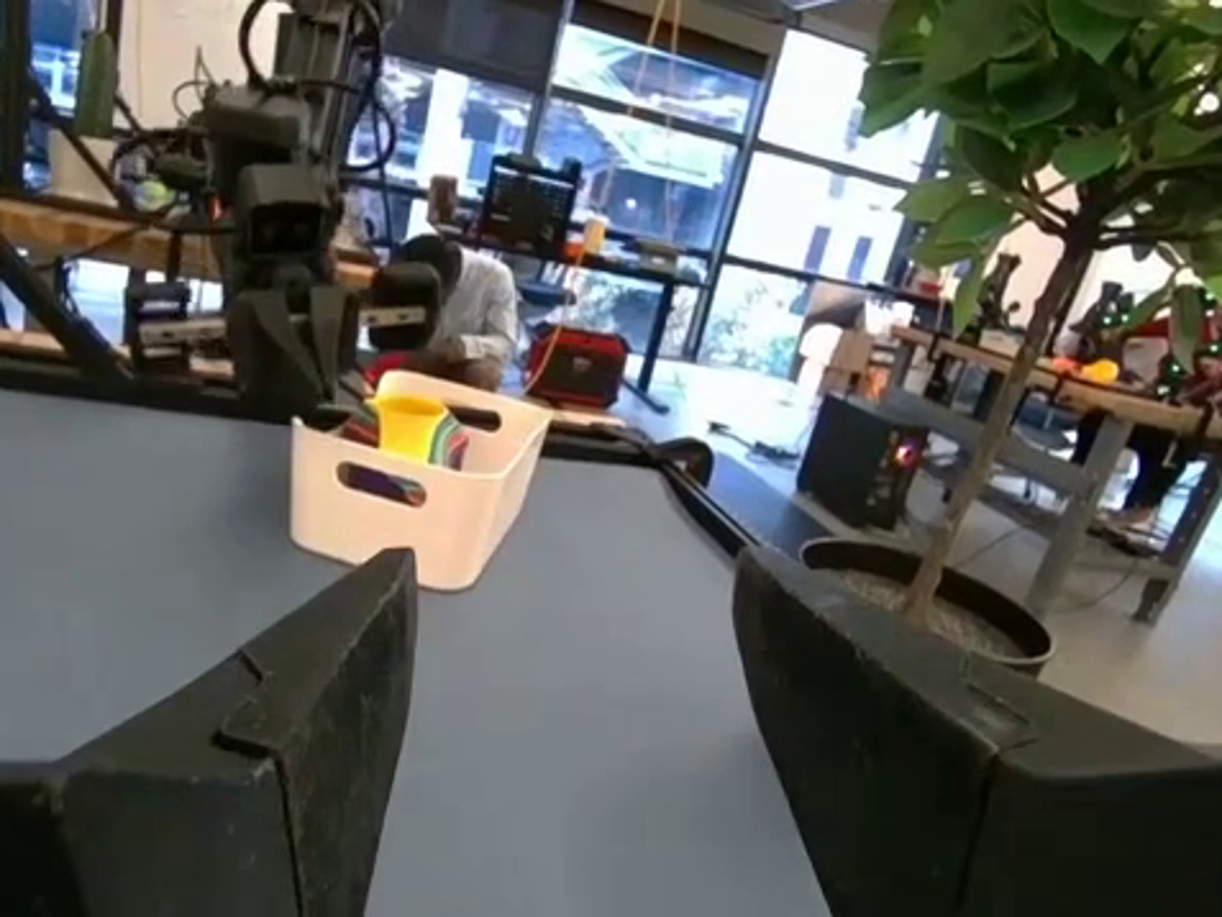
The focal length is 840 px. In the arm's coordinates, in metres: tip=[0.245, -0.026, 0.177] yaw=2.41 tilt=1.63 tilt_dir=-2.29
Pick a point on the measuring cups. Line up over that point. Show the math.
Measuring cups: pixel (413, 421)
Where the gripper would land: below the picture
Error right in the picture ~ -0.060 m
Error up in the picture ~ 0.430 m
Picture right, in the arm's axes = (cos(yaw), sin(yaw)) = (cos(2.41), sin(2.41)) = (-0.744, 0.668)
Picture up, in the arm's axes = (-sin(yaw), cos(yaw)) = (-0.668, -0.744)
Move = error right * picture right + error up * picture up = -0.060 * (-0.744, 0.668) + 0.430 * (-0.668, -0.744) = (-0.243, -0.360) m
Target = tip + move = (0.245, -0.026) + (-0.243, -0.360) = (0.002, -0.386) m
Length of the move = sqrt((-0.243)**2 + (-0.360)**2) = 0.434 m
Lined up already (within 0.02 m)? 0.434 >= 0.02, so no
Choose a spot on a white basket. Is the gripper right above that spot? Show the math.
White basket: pixel (375, 523)
Where the gripper would land: below the picture
Error right in the picture ~ -0.066 m
Error up in the picture ~ 0.360 m
Picture right, in the arm's axes = (cos(yaw), sin(yaw)) = (cos(2.41), sin(2.41)) = (-0.744, 0.668)
Picture up, in the arm's axes = (-sin(yaw), cos(yaw)) = (-0.668, -0.744)
Move = error right * picture right + error up * picture up = -0.066 * (-0.744, 0.668) + 0.360 * (-0.668, -0.744) = (-0.191, -0.312) m
Target = tip + move = (0.245, -0.026) + (-0.191, -0.312) = (0.054, -0.338) m
Length of the move = sqrt((-0.191)**2 + (-0.312)**2) = 0.366 m
Lined up (within 0.02 m)? 0.366 >= 0.02, so no
